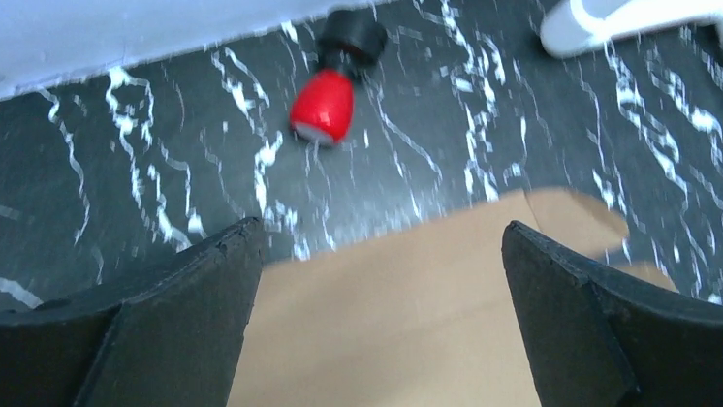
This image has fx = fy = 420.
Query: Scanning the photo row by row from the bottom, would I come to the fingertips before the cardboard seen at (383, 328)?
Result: No.
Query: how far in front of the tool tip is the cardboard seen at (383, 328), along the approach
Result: 0.9 cm in the pointing direction.
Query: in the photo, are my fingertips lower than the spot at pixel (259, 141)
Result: Yes.
